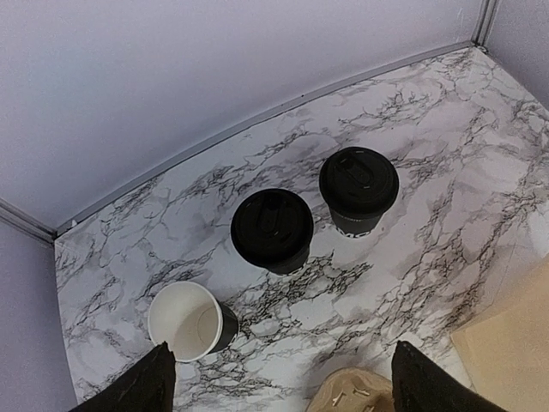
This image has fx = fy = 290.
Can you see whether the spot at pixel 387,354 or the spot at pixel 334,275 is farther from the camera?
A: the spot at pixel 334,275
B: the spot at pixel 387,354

A

